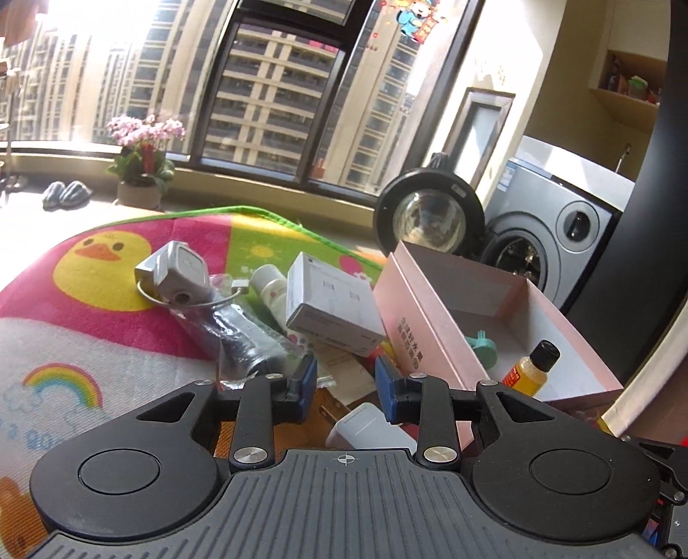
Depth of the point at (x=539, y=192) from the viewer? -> 42.4 inches.
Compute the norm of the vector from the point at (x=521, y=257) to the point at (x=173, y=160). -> 74.5 inches.
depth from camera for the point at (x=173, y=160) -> 62.0 inches.
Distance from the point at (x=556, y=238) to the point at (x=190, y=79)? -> 79.2 inches.
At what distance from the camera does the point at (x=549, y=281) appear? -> 40.2 inches.
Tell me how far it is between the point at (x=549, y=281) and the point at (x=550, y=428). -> 46.9 inches.
